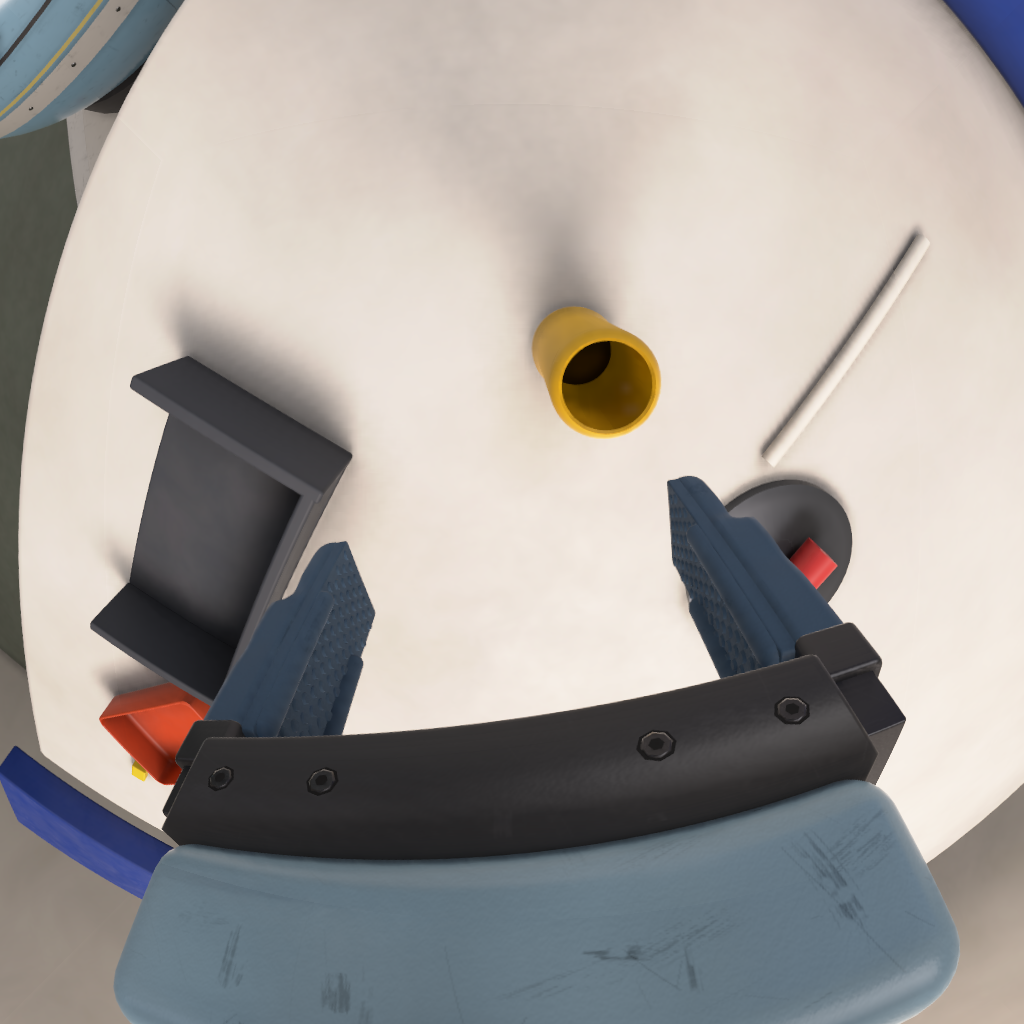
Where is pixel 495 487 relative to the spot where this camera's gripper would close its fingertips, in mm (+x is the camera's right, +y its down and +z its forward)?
(-9, -26, 138)

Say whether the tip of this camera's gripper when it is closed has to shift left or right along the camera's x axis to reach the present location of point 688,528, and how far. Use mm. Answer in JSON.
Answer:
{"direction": "right", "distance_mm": 44}

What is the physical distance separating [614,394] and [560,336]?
42 millimetres

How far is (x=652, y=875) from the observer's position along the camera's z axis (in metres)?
0.041

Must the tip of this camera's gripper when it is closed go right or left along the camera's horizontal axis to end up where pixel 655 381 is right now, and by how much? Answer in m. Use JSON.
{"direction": "right", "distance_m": 0.049}

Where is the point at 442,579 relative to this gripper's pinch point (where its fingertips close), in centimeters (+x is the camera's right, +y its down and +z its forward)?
(-4.3, 3.0, 16.5)

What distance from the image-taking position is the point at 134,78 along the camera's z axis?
1.468 ft

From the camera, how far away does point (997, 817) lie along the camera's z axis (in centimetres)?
72.4

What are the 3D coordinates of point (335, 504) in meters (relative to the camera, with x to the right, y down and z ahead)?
(-0.104, -0.004, 0.295)

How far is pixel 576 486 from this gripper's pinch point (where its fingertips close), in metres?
0.145

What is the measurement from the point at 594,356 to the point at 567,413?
96 mm

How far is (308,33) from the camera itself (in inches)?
6.91

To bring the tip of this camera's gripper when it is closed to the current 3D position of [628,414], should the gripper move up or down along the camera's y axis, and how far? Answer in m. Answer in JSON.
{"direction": "up", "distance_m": 0.048}

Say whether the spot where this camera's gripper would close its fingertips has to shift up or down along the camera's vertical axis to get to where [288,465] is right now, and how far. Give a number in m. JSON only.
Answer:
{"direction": "up", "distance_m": 0.034}

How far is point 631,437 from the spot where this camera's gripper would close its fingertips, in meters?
0.151

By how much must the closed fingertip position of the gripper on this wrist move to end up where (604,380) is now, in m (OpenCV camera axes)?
(0.045, -0.075, 0.090)

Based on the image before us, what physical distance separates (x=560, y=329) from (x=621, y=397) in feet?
0.123

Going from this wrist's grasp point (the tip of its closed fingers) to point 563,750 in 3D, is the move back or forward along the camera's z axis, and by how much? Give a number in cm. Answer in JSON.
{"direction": "back", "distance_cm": 9.5}

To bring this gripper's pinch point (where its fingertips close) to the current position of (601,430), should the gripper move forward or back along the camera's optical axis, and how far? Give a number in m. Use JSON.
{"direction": "forward", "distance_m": 0.026}

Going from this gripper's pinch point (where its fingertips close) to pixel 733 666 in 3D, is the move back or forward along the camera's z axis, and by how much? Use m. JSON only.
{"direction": "back", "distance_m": 0.051}
